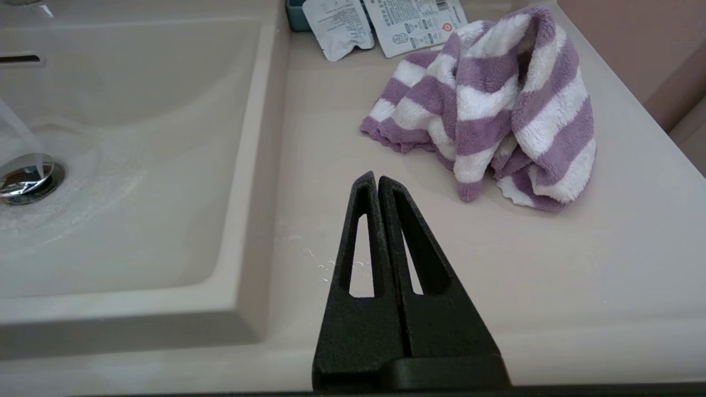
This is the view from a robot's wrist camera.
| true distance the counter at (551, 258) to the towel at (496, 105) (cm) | 12.3 |
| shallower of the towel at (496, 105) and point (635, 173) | towel at (496, 105) |
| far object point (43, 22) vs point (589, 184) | point (43, 22) |
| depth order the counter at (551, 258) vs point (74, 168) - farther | point (74, 168) |
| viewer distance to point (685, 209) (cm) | 28.4 |
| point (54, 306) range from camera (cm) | 21.1 |
